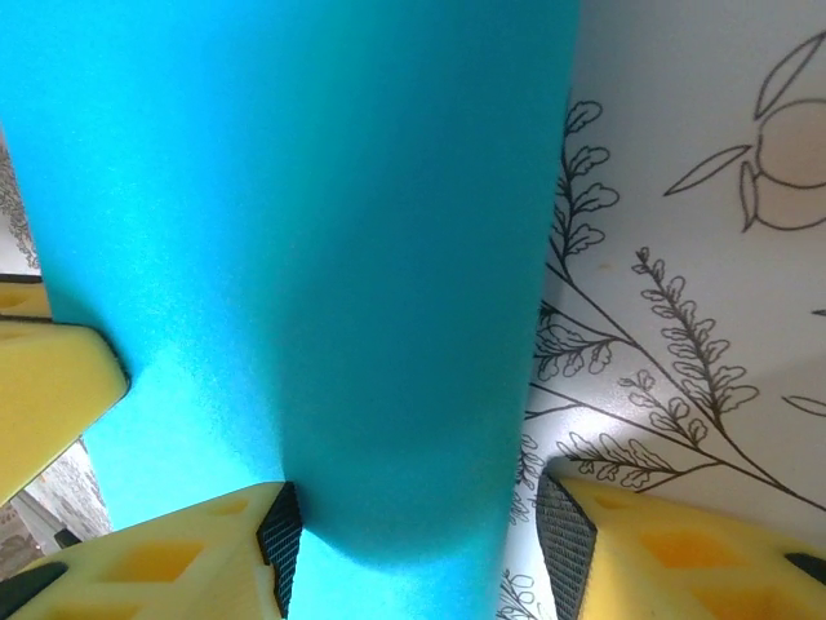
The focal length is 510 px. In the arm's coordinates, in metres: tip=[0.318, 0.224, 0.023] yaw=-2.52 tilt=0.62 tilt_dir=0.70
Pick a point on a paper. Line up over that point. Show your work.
Paper: at (297, 260)
Where the gripper would land: (423, 501)
Gap right in the image ~ -0.016 m
Gap up in the image ~ 0.047 m
Image right, in the arm's axes = (cos(yaw), sin(yaw)) = (cos(-2.52), sin(-2.52)) = (-0.813, -0.582)
Image up, in the arm's axes = (-sin(yaw), cos(yaw)) = (0.582, -0.813)
Move = gap right * image right + gap up * image up = -0.016 * (-0.813, -0.582) + 0.047 * (0.582, -0.813) = (0.040, -0.029) m
New position = tip + move = (0.318, 0.224) + (0.040, -0.029) = (0.358, 0.195) m
Length of the move = sqrt(0.040**2 + (-0.029)**2) = 0.049 m
Lined up before the move (within 0.02 m)? 0.049 >= 0.02, so no
